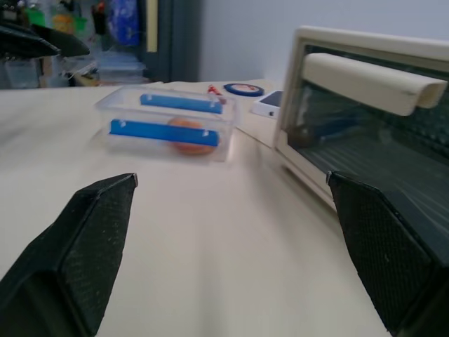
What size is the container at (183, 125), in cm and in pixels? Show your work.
Physical span ~ 17.6 cm
Endpoints: (102, 115), (231, 131)
Apparent span = sqrt((231 - 102)**2 + (131 - 115)**2) = 130 px
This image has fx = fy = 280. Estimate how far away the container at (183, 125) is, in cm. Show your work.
Depth = focal length * physical span / apparent span = 280 * 17.6 / 130 = 37.9 cm
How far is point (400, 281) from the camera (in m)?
0.063
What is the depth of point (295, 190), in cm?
35.6
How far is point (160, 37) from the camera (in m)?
1.115
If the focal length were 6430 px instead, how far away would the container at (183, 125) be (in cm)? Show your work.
Depth = focal length * physical span / apparent span = 6430 * 17.6 / 130 = 870.5 cm
